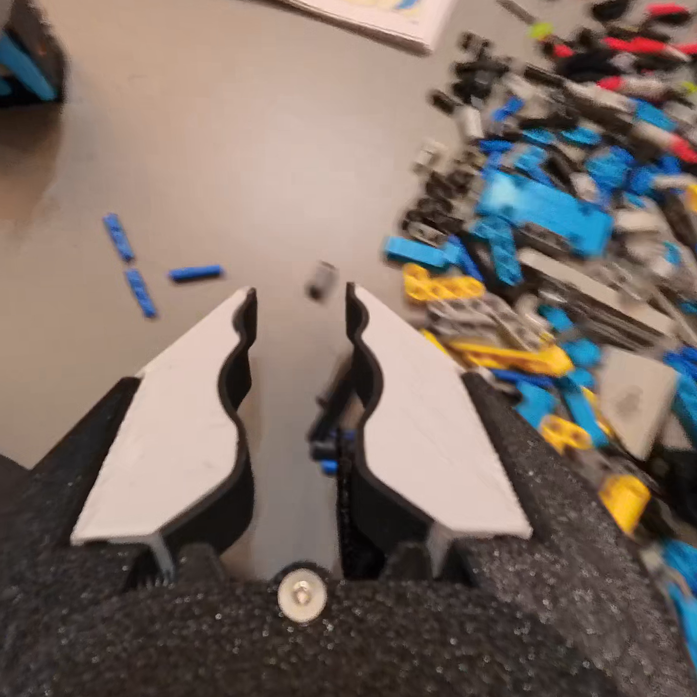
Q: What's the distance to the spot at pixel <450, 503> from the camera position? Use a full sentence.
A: Measured from the camera, the spot at pixel <450, 503> is 7.0 cm away.
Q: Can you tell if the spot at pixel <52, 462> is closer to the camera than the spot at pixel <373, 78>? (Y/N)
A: Y
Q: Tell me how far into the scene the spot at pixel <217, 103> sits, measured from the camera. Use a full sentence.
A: The spot at pixel <217, 103> has a depth from the camera of 19.8 cm.
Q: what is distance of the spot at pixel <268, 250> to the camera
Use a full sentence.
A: The spot at pixel <268, 250> is at a depth of 18.9 cm.
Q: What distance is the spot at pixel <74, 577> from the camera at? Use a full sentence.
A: The distance between the lens and the spot at pixel <74, 577> is 5.5 cm.
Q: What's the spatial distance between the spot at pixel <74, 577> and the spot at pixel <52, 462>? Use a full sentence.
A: Taking depth into account, the spot at pixel <74, 577> and the spot at pixel <52, 462> are 2.3 cm apart.
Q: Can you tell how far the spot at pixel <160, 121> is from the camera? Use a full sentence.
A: The spot at pixel <160, 121> has a depth from the camera of 19.4 cm.
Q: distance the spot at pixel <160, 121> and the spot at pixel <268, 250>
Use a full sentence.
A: The spot at pixel <160, 121> and the spot at pixel <268, 250> are 8.8 cm apart.
